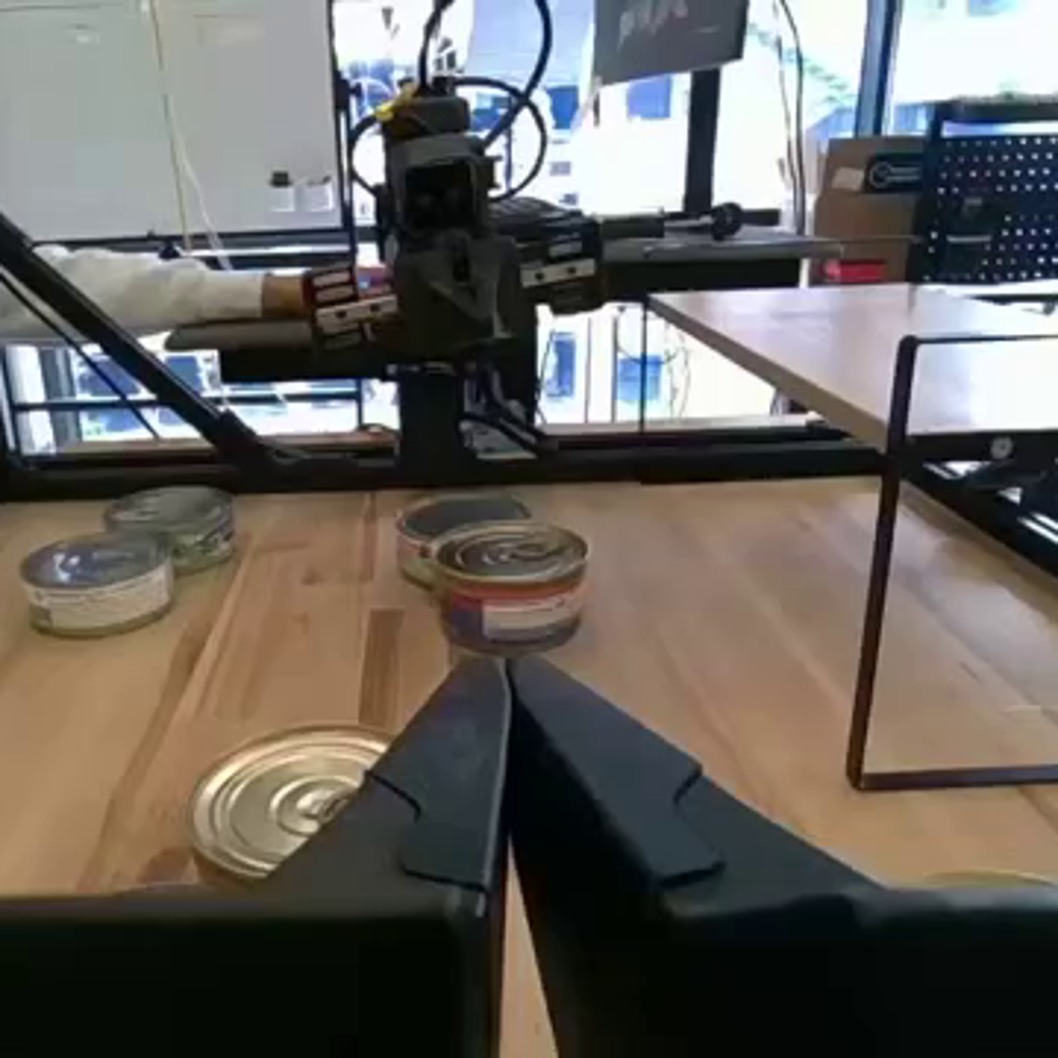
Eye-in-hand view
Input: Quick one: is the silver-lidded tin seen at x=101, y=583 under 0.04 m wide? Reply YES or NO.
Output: NO.
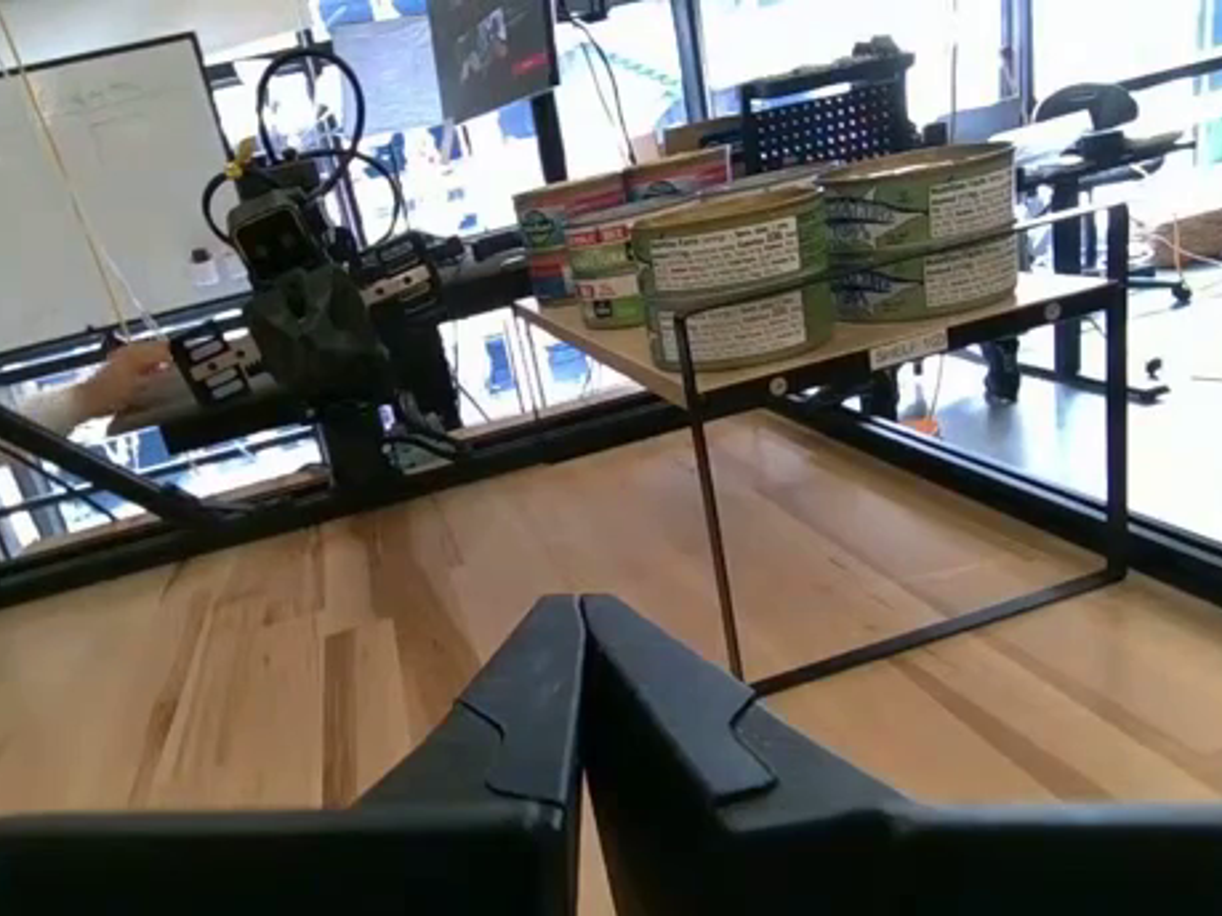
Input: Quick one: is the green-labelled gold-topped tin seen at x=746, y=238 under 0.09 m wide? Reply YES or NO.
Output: YES.
